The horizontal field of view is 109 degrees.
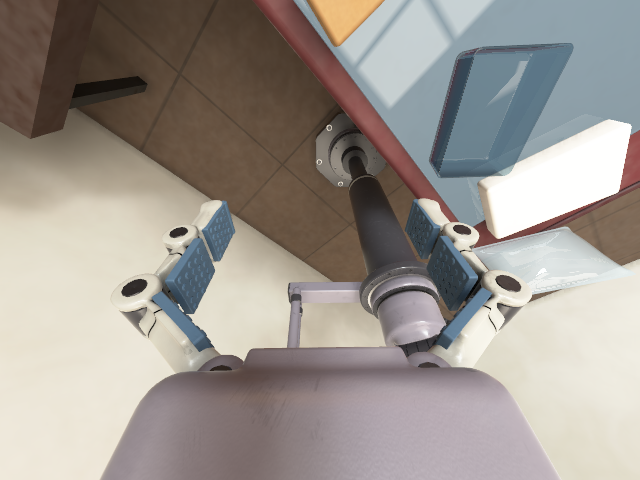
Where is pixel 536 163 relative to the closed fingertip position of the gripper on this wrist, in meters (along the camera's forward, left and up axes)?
(0.284, -0.398, 0.126)

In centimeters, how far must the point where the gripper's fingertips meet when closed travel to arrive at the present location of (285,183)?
119.3

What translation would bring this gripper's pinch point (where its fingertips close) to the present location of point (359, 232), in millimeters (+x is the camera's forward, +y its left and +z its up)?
(487, -107, 5)

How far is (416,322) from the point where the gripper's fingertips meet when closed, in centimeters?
31.3

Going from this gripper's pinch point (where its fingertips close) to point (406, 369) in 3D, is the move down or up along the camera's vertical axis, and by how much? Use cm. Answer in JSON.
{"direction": "down", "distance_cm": 4.3}

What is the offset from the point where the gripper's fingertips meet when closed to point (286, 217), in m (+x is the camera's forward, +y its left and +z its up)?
(1.281, 0.207, 0.124)

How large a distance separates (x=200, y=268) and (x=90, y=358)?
0.843 metres

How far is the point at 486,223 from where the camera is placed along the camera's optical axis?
0.537 m

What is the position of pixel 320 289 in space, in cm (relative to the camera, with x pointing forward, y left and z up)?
(49.5, -0.1, -10.6)

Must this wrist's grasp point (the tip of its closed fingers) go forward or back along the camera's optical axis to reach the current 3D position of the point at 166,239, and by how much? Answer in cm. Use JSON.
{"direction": "back", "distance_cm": 3.7}

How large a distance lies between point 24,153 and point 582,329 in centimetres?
323.2

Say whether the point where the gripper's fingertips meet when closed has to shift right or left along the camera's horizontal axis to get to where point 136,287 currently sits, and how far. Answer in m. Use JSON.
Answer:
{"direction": "left", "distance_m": 0.065}

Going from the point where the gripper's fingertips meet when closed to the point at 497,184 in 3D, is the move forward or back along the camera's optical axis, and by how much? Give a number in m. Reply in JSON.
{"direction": "forward", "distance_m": 0.302}

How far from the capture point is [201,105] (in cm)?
103.5

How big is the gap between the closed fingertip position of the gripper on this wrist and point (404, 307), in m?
0.320

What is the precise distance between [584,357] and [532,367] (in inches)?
12.32

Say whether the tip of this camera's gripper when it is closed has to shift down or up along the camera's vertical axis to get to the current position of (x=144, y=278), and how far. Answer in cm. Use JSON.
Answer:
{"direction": "down", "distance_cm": 2.9}

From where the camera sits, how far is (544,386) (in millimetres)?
1676

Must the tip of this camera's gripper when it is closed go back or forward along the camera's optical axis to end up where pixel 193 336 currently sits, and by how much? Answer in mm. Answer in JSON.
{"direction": "back", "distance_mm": 71}

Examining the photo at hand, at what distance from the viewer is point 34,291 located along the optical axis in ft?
2.056
